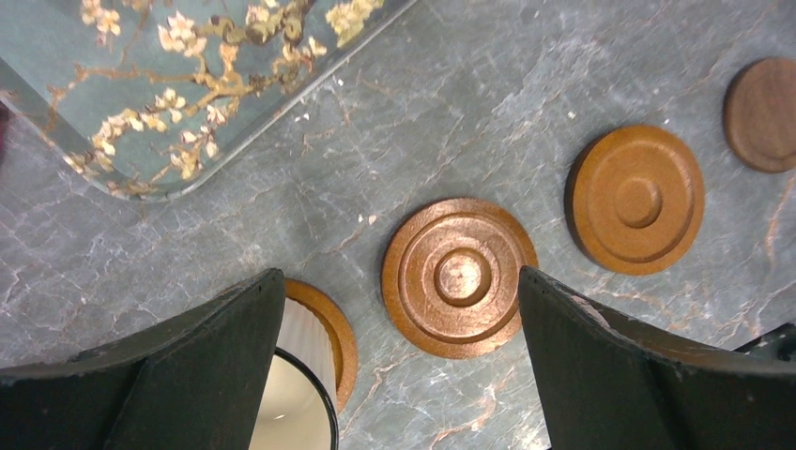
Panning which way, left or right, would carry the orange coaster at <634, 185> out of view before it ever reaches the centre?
Left.

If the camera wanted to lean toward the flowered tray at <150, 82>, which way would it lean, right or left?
Left.

